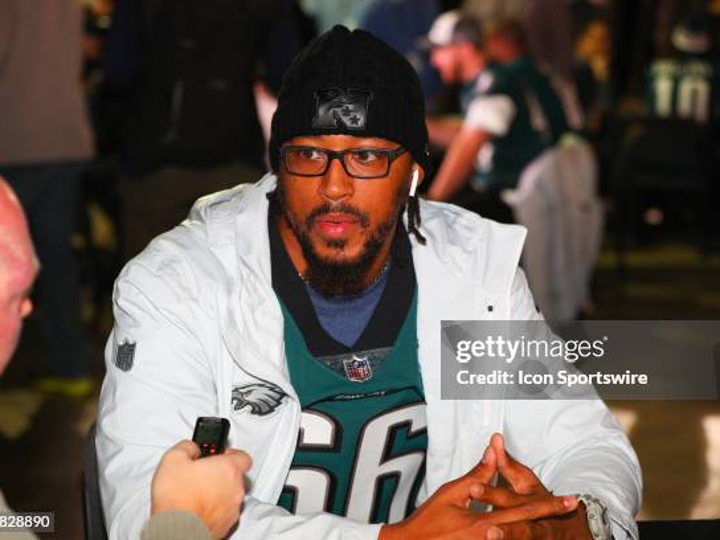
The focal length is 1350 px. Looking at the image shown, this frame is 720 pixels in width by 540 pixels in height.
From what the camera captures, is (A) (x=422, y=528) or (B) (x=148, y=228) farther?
(B) (x=148, y=228)

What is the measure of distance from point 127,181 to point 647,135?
6.00 m

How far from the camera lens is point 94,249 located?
813 cm

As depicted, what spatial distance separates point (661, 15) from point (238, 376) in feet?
39.7

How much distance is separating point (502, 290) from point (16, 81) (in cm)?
365

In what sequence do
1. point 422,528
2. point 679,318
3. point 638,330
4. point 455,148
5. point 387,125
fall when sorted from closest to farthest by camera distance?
point 422,528 → point 387,125 → point 638,330 → point 455,148 → point 679,318

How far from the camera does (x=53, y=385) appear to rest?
20.3 ft

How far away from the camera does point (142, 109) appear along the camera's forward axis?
5017mm

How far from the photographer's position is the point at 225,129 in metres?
5.08

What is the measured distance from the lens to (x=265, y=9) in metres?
5.05

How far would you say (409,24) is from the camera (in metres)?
7.68

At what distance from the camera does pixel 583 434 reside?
2.69 m

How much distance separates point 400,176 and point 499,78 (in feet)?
13.7

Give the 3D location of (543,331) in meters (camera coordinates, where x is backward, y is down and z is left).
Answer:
(-2.81, 0.13, -0.38)

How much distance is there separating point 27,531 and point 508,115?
542cm

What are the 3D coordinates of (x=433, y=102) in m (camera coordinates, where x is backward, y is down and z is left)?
(-8.00, -1.00, -0.44)

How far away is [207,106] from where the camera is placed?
5.02m

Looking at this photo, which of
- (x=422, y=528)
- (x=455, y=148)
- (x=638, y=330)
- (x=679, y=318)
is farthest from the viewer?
(x=679, y=318)

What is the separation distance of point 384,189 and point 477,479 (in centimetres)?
66

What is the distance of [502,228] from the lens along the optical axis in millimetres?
2842

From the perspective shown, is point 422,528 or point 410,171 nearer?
point 422,528

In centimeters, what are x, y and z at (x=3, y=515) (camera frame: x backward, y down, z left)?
(-161, 29, 43)
